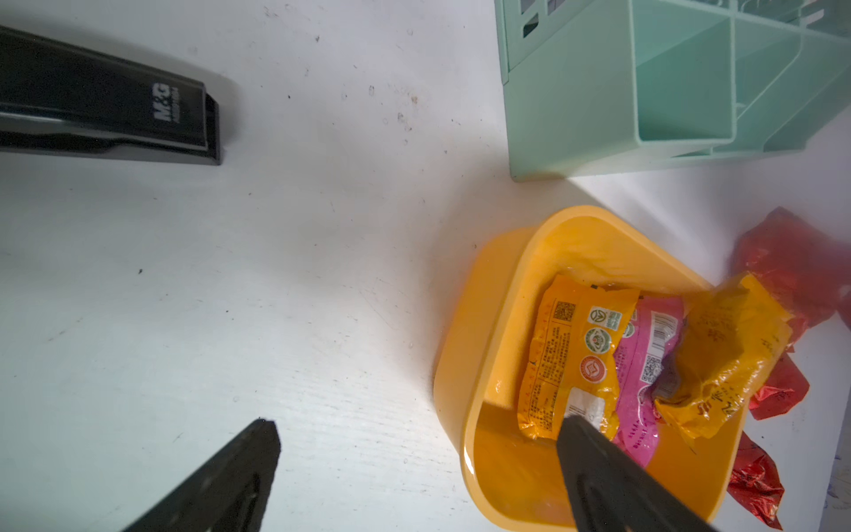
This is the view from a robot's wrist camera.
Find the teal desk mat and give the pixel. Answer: I don't see any teal desk mat in this image.
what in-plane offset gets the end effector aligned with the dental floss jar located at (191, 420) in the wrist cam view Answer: I don't see the dental floss jar anywhere in the frame.
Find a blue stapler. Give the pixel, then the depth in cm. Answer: I don't see the blue stapler anywhere in the frame.
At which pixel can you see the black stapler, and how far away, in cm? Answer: (105, 105), 10.8 cm
